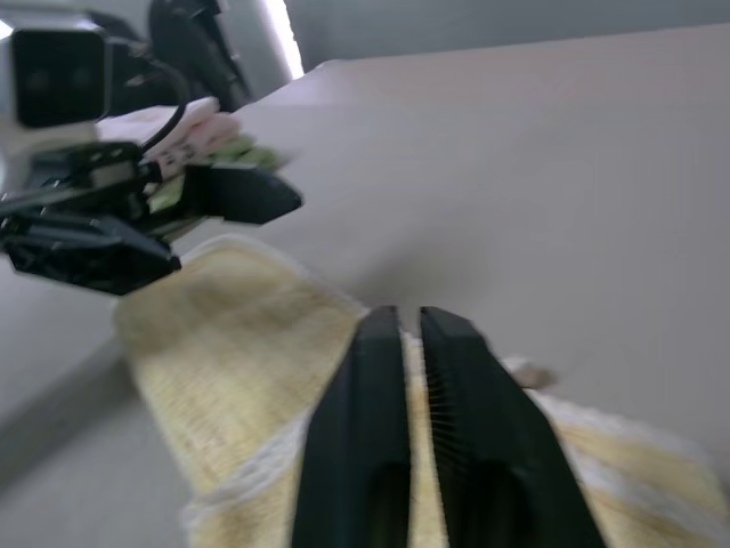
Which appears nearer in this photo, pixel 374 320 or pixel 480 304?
pixel 374 320

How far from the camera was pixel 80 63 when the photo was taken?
18.0 cm

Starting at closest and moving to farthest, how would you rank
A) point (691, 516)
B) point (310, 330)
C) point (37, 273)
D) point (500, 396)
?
point (500, 396)
point (691, 516)
point (37, 273)
point (310, 330)

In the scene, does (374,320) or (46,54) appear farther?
(46,54)

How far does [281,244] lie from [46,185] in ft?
0.54

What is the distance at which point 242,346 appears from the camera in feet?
0.84

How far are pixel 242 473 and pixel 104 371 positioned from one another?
0.505ft

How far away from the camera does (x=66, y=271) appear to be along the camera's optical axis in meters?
0.18

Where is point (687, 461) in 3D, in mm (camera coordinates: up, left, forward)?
(-62, -109, 148)

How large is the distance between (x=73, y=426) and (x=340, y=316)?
165 mm

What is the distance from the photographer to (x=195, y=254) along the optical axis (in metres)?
0.36

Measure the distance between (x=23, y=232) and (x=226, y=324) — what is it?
0.12 meters

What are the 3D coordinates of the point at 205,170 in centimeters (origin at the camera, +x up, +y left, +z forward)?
(5.2, 7.7, 22.4)

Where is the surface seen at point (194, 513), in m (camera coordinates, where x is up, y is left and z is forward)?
(-0.094, 0.065, 0.175)

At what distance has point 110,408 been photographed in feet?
0.84

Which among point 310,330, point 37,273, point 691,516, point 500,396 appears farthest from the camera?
point 310,330

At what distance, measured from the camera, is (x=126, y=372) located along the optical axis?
0.28 meters

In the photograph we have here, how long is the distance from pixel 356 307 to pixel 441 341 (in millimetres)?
178

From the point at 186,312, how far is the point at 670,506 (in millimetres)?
273

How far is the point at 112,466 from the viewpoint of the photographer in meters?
0.22

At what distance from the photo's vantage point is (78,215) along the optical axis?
18.7 centimetres

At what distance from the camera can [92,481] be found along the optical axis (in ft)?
0.72

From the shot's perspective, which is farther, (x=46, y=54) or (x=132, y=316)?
(x=132, y=316)
